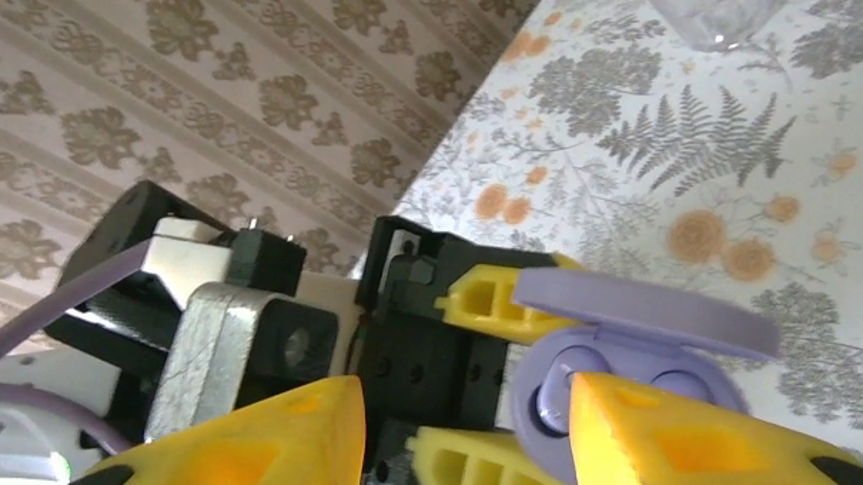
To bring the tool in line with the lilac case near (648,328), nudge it right.
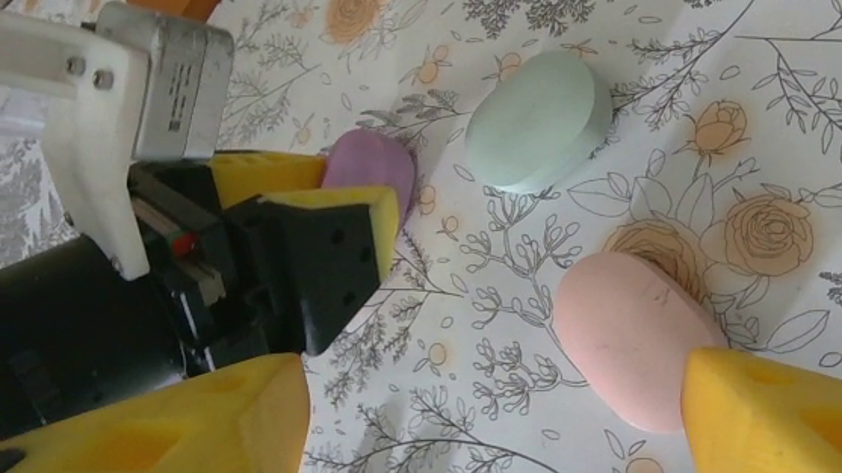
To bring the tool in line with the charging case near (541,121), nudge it right.
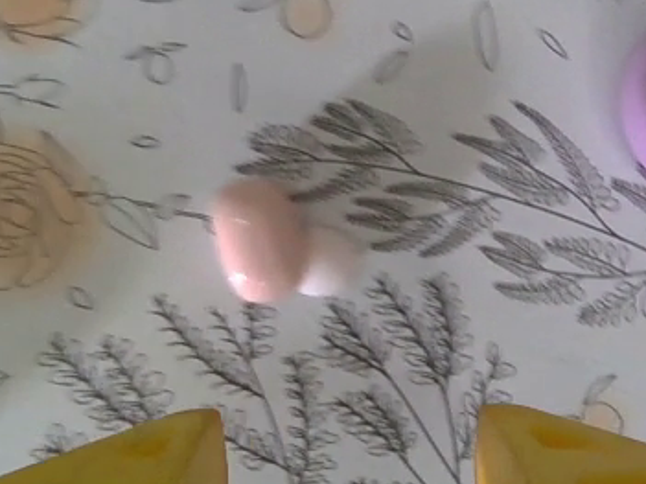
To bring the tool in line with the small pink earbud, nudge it left.
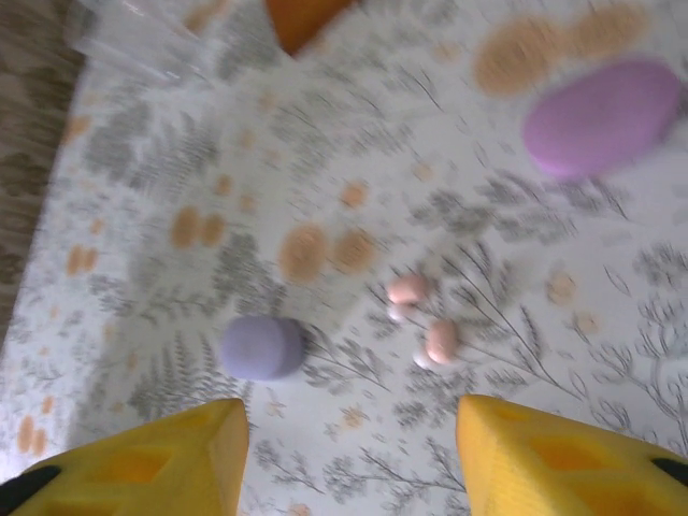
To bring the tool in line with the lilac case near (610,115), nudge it right.
